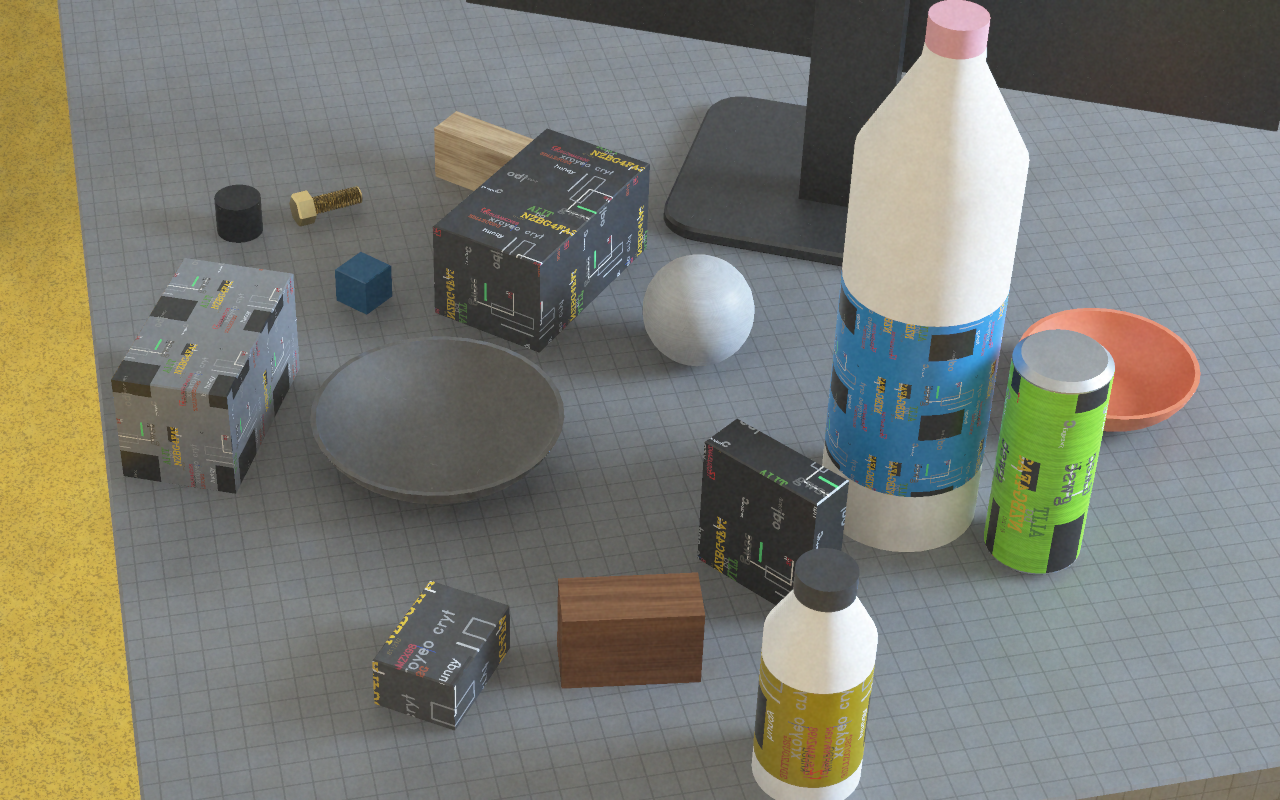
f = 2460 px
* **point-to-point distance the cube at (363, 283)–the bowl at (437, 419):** 12 centimetres.
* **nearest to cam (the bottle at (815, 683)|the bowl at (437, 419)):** The bottle.
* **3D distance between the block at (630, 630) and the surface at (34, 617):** 144 centimetres.
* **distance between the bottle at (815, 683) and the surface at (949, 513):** 22 centimetres.
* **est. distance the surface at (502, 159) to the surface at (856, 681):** 55 centimetres.
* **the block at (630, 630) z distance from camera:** 124 centimetres.
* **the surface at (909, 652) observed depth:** 129 centimetres.
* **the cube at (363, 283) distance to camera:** 149 centimetres.
